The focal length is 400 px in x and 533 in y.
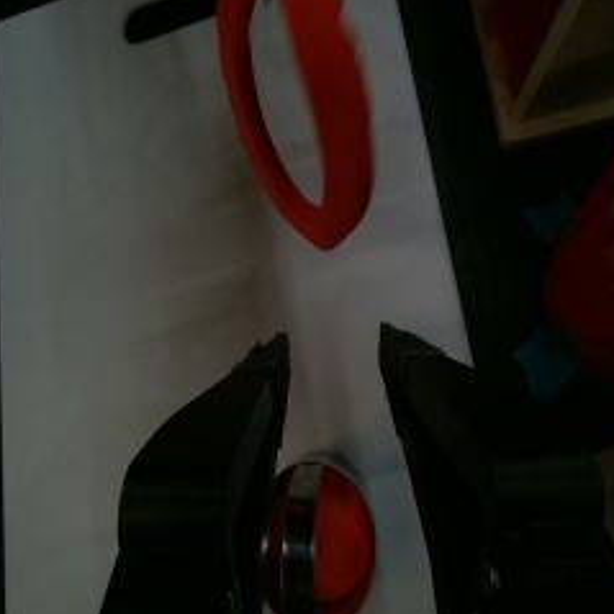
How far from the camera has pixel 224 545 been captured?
0.233 feet

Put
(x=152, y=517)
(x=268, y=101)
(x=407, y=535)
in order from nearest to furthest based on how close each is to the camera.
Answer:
(x=152, y=517)
(x=407, y=535)
(x=268, y=101)

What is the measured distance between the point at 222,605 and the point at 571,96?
0.746 feet

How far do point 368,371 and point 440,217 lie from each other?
0.239 ft

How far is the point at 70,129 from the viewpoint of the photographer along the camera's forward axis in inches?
10.00

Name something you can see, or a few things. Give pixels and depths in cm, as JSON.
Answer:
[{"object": "white cutting board", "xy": [114, 283], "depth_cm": 23.5}]

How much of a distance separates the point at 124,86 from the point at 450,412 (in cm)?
25.2

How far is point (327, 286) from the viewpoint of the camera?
21.7 centimetres

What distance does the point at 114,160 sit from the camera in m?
0.246

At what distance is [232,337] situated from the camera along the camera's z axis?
0.722ft

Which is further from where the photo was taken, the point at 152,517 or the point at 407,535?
the point at 407,535

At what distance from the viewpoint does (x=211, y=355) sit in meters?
0.220

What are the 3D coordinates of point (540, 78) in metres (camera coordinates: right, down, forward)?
(0.108, -0.079, 0.182)

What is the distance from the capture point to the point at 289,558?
0.136 metres

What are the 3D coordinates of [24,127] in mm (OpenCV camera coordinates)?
(-184, -88, 260)

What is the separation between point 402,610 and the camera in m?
0.190

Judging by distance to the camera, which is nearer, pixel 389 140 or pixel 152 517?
pixel 152 517

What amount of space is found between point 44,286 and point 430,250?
0.741 feet
